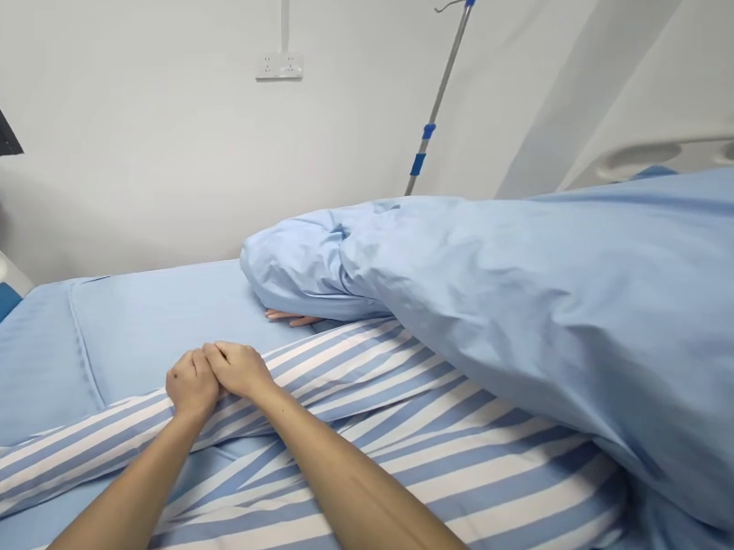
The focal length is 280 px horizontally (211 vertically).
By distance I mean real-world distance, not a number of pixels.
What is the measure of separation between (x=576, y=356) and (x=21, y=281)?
3.925 feet

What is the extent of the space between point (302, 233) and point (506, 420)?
0.431m

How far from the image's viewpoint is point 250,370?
12.42 inches

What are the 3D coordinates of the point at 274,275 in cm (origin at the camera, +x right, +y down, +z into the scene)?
(-17.1, 0.0, 53.0)

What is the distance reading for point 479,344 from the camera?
0.339 m

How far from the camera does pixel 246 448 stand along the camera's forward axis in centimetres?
35.1

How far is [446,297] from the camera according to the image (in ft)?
1.176

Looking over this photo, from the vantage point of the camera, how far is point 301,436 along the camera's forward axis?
27.1cm

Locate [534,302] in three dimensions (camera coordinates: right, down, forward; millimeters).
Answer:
(128, 31, 323)

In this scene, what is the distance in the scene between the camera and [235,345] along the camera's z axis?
0.341 metres

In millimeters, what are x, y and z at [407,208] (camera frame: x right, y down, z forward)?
(52, -136, 504)

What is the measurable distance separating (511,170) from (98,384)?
1581mm

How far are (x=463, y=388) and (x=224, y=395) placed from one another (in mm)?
300

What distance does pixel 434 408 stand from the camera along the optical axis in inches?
16.53

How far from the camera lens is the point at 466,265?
1.196 ft

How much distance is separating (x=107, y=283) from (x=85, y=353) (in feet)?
1.146

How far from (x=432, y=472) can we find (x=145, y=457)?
0.898ft

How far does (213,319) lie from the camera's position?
58.2cm
